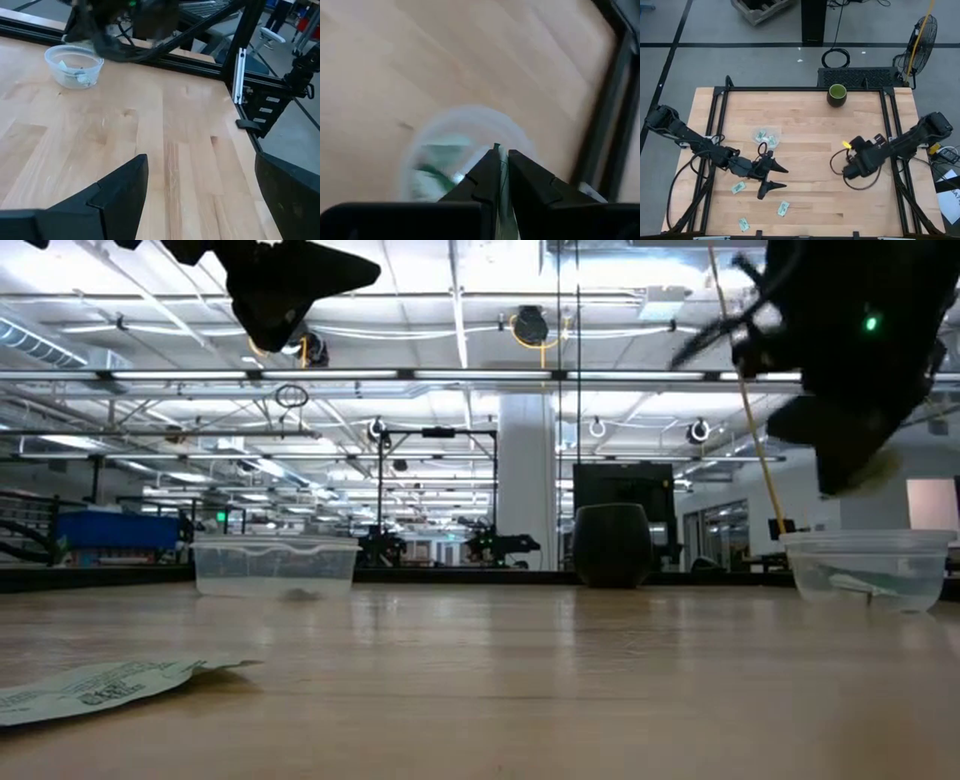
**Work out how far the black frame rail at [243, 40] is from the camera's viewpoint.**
53.9 centimeters.

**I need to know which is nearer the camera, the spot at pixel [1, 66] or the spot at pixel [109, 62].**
The spot at pixel [1, 66].

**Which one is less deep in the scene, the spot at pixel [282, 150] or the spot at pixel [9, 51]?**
The spot at pixel [9, 51].

